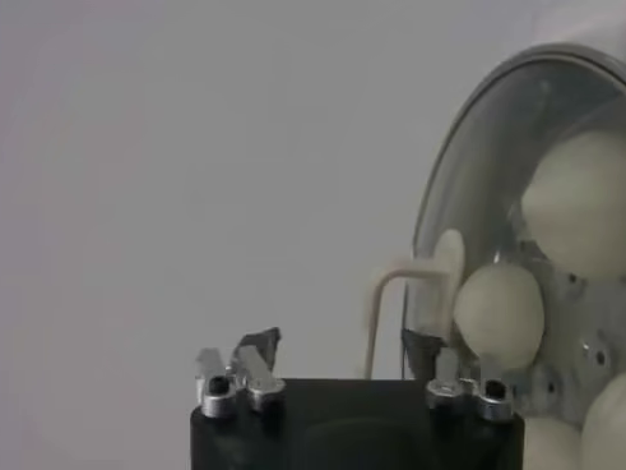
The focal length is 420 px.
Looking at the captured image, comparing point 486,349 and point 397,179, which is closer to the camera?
point 486,349

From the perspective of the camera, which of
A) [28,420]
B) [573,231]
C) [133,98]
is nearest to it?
[573,231]

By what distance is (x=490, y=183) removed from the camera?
28.6 centimetres

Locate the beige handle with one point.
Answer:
[407,272]

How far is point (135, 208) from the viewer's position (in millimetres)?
496

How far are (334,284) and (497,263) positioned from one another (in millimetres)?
246

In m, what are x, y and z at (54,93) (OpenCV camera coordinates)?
(-0.289, -0.157, 0.477)

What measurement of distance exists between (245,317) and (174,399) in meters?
0.14

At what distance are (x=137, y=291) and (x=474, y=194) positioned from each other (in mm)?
405

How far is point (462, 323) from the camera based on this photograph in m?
0.29

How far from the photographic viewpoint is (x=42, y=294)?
508 mm

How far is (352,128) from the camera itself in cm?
49.4

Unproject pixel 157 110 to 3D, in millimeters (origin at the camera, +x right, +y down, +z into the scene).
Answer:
(-177, -141, 483)

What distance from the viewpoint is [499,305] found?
26.1 cm

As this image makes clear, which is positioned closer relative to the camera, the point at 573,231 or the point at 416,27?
the point at 573,231

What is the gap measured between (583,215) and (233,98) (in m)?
0.39

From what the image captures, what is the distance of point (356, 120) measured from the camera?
494 millimetres

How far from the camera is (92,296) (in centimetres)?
51.1

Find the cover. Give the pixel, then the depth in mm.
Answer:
(481, 153), 270 mm
